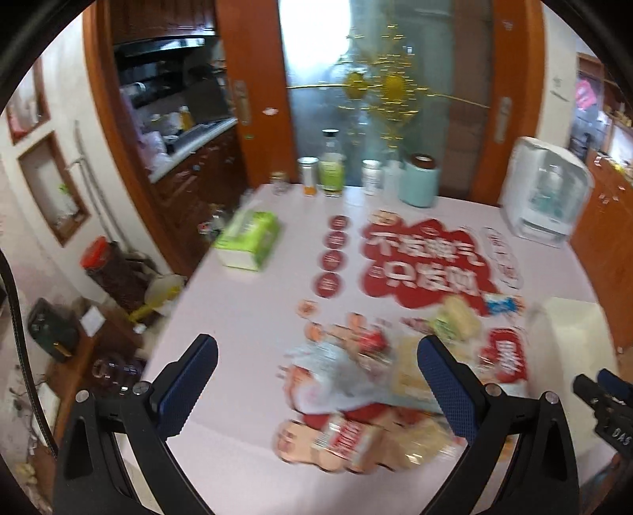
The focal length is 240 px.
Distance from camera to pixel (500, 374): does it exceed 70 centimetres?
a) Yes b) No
b

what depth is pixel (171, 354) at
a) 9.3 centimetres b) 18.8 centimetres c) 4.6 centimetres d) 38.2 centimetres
d

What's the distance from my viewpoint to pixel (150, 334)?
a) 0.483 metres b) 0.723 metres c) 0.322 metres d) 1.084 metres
d

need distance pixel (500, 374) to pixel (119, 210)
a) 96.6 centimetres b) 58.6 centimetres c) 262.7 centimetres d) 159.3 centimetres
d

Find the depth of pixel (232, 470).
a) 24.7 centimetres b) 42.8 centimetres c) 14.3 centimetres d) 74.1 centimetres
a

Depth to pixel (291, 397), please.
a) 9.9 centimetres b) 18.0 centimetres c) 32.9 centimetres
c

